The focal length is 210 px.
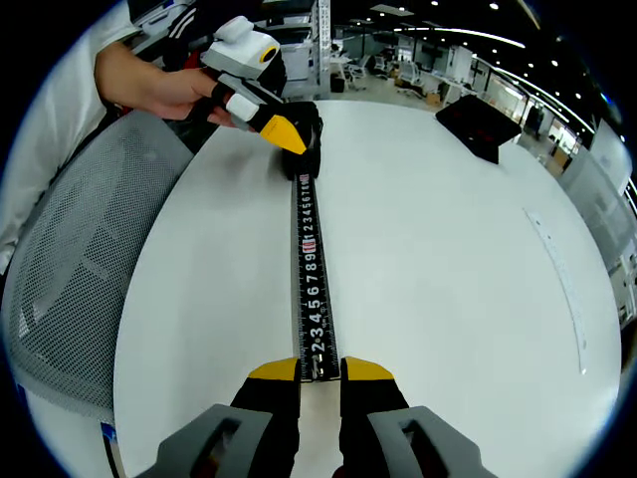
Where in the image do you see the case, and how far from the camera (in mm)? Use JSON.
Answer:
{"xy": [306, 128], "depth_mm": 203}

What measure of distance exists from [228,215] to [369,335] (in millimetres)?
183

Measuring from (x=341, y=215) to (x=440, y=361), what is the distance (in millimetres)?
162

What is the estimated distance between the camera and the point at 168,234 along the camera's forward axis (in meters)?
0.198

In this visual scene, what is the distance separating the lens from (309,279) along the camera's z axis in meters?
0.151

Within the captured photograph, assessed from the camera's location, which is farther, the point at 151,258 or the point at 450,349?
the point at 151,258

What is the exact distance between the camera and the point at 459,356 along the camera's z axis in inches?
5.06

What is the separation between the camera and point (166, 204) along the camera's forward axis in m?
0.232

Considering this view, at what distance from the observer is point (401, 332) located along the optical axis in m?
0.144

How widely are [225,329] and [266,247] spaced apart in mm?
81

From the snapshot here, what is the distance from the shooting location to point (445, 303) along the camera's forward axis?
15.5 centimetres

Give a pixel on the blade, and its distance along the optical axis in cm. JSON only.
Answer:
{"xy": [311, 261], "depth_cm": 16.2}

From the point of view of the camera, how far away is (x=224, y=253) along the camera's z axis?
183mm

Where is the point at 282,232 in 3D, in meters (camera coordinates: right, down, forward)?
(-0.038, -0.019, 0.196)

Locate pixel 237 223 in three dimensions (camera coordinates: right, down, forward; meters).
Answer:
(-0.087, -0.030, 0.204)

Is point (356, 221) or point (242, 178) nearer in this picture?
point (356, 221)

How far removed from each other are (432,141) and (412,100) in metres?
4.039

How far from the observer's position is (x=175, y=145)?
0.908ft

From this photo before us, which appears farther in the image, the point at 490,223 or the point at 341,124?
the point at 341,124
